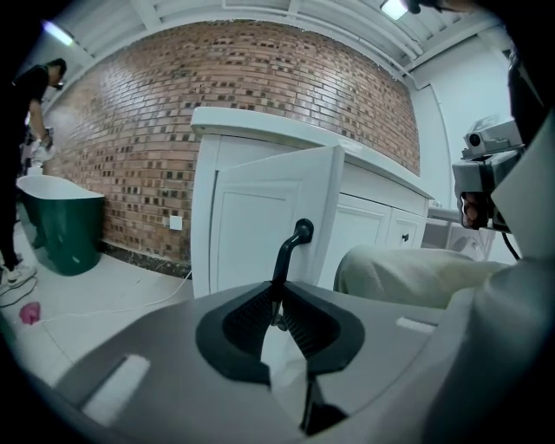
Range to the point at 318,250 (inches)? Use a full sentence. -> Looking through the camera, the point at 318,250 is about 4.5 inches away.
Tell which is farther away: the point at 205,183 or the point at 375,218. Use a full sentence. -> Looking at the point at 205,183 and the point at 375,218, the one further back is the point at 375,218.
Could you tell me how far apart the point at 375,218 and the point at 318,113 really are (inches)? Use a full sentence. -> As the crow flies, the point at 375,218 to the point at 318,113 is 32.7 inches.
Would the point at 270,140 be more than 7.9 inches from the camera in this shot? -> yep
